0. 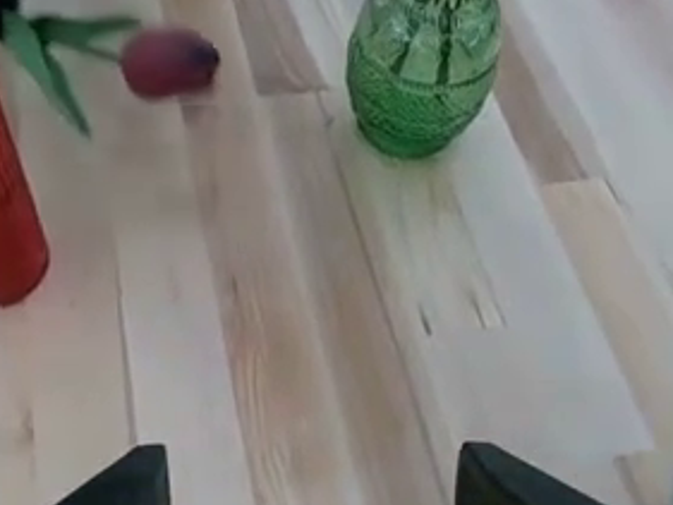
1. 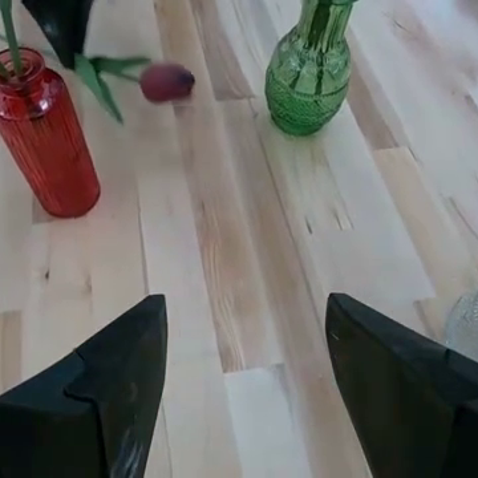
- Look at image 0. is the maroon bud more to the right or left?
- Left
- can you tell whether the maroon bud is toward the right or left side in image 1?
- Left
